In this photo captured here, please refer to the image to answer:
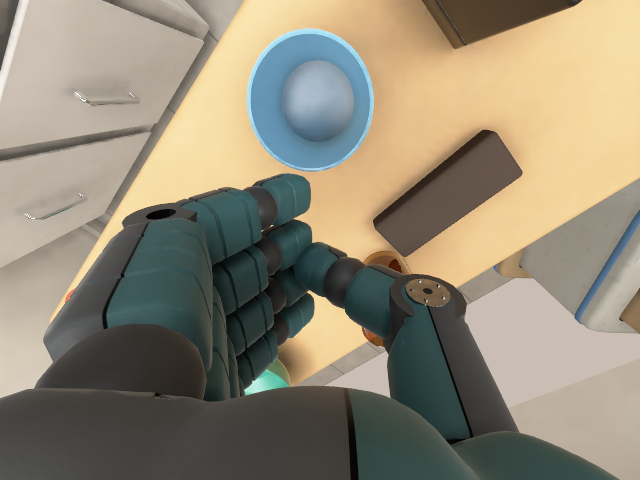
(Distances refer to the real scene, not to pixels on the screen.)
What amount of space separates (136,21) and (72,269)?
0.98 m

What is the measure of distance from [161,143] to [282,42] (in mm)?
176

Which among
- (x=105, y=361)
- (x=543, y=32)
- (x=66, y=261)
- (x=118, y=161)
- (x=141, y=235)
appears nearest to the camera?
(x=105, y=361)

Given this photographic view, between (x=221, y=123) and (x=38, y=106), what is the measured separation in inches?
21.41

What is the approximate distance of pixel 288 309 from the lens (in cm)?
17.3

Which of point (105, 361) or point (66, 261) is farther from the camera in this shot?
point (66, 261)

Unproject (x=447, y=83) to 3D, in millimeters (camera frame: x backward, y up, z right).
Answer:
(-219, 131, 107)

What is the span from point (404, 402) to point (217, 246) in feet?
0.28

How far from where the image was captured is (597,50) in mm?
204

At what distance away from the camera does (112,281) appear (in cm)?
5.8

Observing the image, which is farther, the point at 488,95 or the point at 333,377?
the point at 333,377

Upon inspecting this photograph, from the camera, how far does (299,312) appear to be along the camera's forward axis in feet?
0.57

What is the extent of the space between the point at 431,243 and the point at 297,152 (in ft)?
0.60

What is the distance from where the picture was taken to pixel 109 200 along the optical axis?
42.92 inches

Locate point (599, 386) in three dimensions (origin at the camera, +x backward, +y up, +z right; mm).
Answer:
(-1535, -858, 1637)

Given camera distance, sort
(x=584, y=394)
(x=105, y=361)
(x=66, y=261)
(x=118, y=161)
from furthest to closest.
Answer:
(x=584, y=394)
(x=66, y=261)
(x=118, y=161)
(x=105, y=361)

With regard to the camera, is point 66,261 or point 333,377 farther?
point 333,377

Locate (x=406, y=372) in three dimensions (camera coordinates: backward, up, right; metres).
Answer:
(-0.087, -0.044, 0.029)

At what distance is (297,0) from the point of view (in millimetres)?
198

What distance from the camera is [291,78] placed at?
216mm

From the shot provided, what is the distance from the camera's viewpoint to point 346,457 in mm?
25

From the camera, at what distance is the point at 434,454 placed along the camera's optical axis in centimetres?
2.7

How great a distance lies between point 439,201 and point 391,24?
0.489 feet
